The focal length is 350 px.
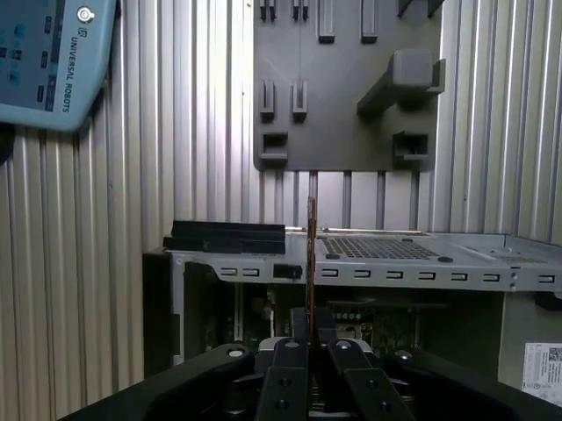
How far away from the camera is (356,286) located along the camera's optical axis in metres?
0.25

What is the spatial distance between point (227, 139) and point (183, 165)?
0.06 meters

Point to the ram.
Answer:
[311,255]

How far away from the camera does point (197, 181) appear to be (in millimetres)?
401

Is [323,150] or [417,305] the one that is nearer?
[417,305]

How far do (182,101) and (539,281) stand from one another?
1.228 feet

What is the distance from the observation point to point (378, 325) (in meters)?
0.40

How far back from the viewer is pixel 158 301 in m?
0.24

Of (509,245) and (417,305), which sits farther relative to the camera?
(509,245)

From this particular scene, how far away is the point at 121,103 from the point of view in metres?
0.39

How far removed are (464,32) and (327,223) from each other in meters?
0.26

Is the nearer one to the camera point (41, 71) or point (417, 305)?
point (417, 305)

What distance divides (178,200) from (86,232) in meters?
0.12

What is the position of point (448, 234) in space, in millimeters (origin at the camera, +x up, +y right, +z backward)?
(-23, 189, -391)

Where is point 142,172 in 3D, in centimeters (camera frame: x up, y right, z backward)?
(4.9, -16.2, -40.4)

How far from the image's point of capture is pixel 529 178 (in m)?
0.39

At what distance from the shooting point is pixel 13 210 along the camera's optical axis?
16.14 inches

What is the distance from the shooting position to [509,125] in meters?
0.39
